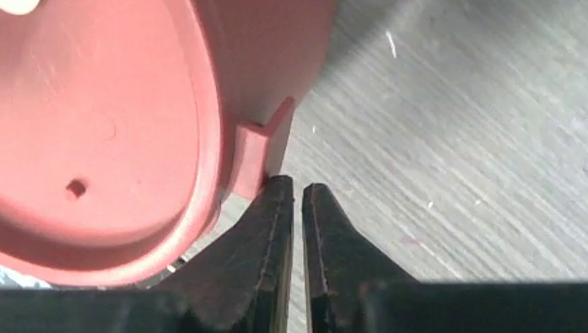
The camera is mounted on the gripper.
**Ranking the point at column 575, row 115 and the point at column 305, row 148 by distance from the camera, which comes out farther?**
point at column 305, row 148

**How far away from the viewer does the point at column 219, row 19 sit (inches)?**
4.9

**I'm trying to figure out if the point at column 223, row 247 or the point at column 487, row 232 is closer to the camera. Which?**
point at column 223, row 247

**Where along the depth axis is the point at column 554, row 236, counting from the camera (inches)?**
8.9

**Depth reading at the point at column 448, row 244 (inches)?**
9.7

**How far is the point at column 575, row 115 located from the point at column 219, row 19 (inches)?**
5.2

